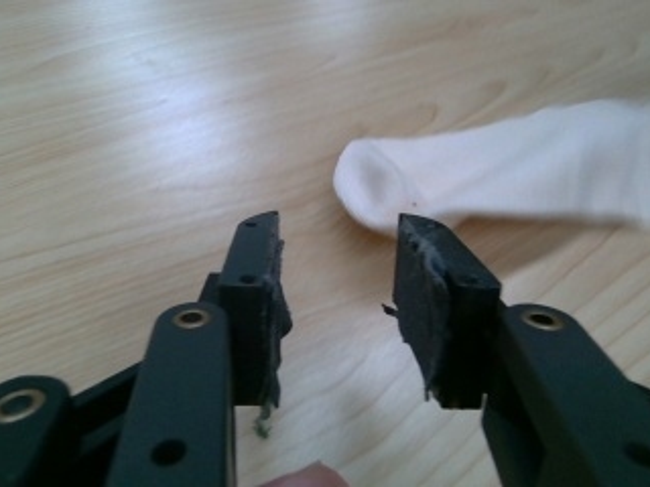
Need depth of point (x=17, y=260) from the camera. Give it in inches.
5.5 inches.

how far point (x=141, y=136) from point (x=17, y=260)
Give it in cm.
7.3 centimetres.

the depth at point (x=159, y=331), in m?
0.068 metres.

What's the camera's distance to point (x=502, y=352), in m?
0.071 metres.

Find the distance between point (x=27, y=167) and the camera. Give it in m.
0.167 metres.

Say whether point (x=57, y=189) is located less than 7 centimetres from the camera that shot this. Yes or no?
No.

